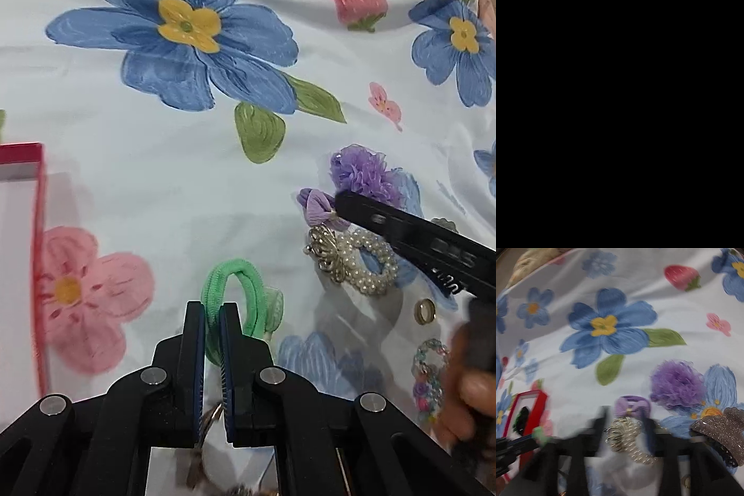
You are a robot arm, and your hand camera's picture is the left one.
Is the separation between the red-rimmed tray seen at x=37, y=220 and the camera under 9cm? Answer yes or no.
no
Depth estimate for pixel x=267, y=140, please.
26.3cm
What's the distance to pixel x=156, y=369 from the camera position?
8.0cm
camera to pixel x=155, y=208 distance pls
19.1cm
